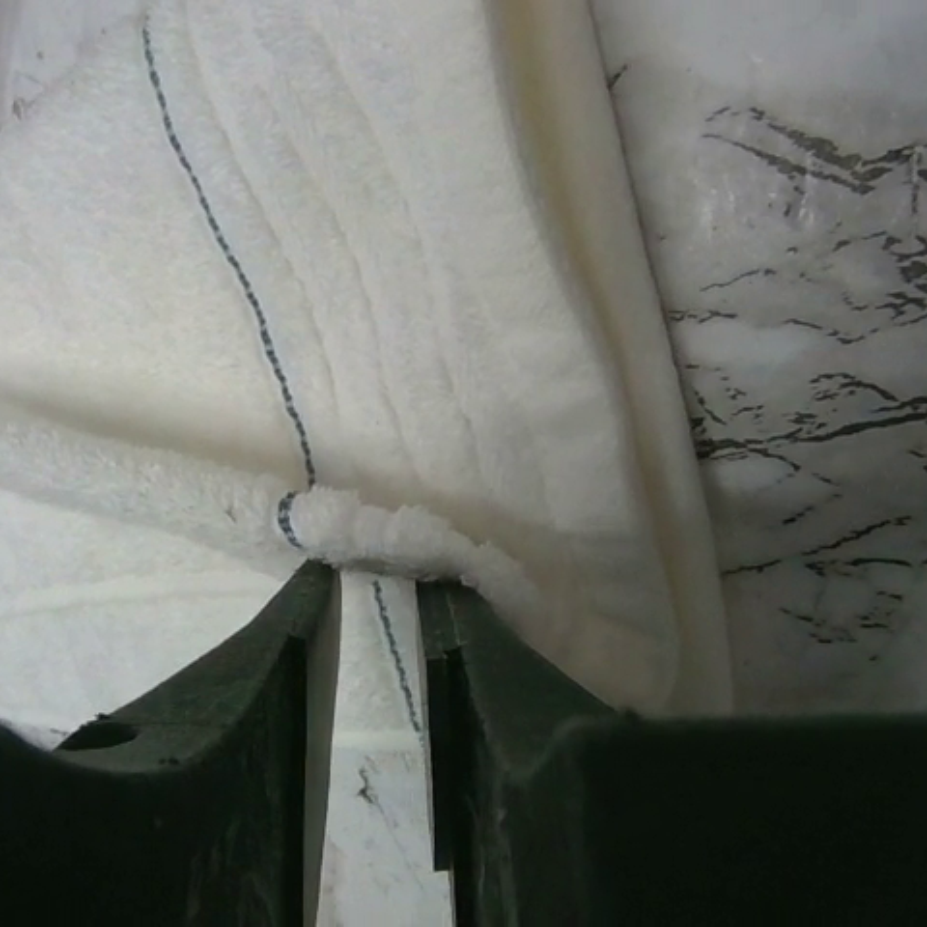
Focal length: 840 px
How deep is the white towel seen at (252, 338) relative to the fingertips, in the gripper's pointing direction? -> About 4.0 centimeters.
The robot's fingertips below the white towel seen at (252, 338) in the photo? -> Yes.
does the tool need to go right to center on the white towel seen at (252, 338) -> No.
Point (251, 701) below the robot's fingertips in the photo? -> Yes.
